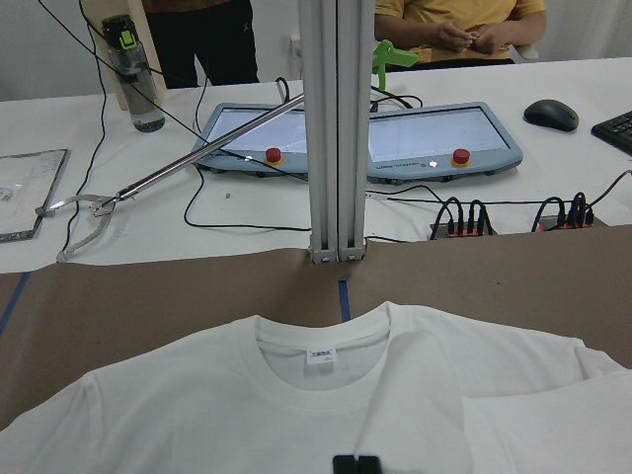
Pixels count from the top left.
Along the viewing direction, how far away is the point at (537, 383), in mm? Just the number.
451
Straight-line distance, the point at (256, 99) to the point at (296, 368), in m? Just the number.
0.778
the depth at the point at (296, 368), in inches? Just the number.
18.7
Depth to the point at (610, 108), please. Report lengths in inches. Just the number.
39.4
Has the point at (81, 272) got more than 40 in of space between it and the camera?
Nope.
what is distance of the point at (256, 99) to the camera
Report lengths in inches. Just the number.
42.8
